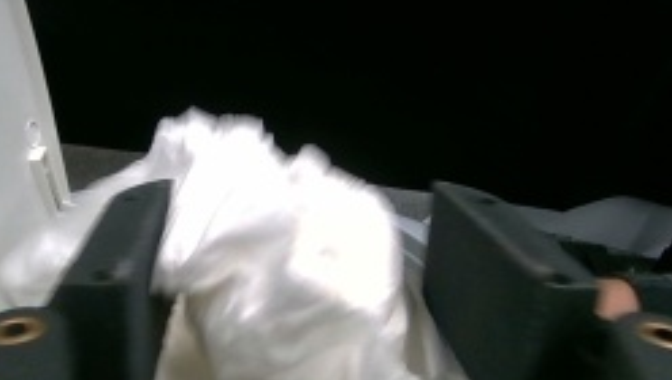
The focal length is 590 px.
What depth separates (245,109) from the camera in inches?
51.12

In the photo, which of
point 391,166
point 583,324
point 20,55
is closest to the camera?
point 583,324

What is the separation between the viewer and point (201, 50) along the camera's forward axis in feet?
3.967

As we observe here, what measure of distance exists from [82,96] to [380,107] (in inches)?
26.83

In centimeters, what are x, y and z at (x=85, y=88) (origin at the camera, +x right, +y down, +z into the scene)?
(-57.6, -23.5, 128.4)

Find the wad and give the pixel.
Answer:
[285, 256]

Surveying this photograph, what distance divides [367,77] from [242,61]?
0.860 feet

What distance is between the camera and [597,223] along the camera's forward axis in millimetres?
1476

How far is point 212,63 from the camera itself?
122.6 centimetres

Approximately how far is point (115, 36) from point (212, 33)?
0.215 metres

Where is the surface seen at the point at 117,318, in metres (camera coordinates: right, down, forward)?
(-0.028, 0.017, 0.073)

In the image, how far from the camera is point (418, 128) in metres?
1.324

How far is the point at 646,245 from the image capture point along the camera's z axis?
1505 mm

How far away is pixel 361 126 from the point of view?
4.326ft

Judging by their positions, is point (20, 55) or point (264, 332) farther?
point (20, 55)

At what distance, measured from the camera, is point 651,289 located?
42.9cm

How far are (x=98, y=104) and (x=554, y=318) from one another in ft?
4.527

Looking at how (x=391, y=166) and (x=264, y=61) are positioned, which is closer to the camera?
(x=264, y=61)
